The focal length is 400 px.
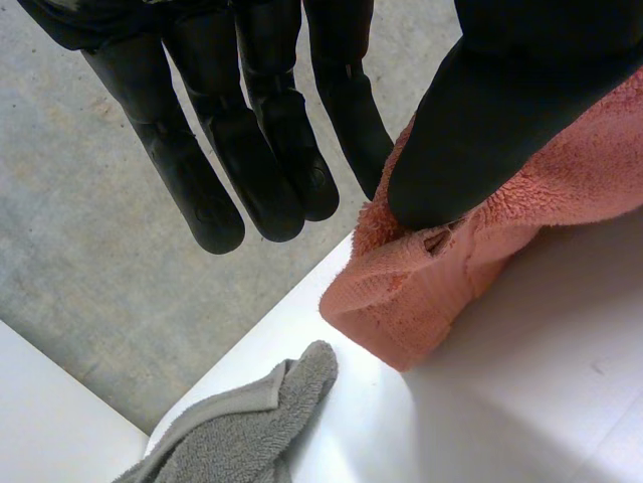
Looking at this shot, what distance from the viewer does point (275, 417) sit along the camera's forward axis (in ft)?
1.005

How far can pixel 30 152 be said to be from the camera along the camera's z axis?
1.863ft

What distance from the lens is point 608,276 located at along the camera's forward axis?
9.41 inches

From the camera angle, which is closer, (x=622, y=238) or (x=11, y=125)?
(x=622, y=238)

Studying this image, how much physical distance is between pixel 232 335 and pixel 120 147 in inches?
13.71

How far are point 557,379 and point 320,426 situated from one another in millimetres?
184

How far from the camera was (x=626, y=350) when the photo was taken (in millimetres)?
198

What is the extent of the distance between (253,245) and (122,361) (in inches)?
11.02

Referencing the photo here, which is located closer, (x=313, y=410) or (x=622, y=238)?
(x=622, y=238)

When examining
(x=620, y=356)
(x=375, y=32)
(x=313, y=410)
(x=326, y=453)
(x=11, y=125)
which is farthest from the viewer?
(x=375, y=32)

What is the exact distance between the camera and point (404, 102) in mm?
716

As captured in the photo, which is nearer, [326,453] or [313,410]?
[326,453]

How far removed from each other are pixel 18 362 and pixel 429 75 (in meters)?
0.795

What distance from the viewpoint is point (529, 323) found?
0.252 meters

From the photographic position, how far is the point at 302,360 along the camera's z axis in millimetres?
367

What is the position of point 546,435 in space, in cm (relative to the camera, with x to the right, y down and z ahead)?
(11.0, 9.3, 19.2)

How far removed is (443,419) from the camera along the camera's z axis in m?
0.242

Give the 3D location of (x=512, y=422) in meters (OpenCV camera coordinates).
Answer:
(0.102, 0.095, 0.209)

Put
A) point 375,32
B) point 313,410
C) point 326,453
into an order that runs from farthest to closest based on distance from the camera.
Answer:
point 375,32 → point 313,410 → point 326,453

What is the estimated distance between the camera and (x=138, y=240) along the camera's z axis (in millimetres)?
617

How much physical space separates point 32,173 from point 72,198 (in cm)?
6.2

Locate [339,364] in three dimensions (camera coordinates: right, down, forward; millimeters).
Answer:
(16, 113, 373)

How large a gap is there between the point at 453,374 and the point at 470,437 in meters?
0.049
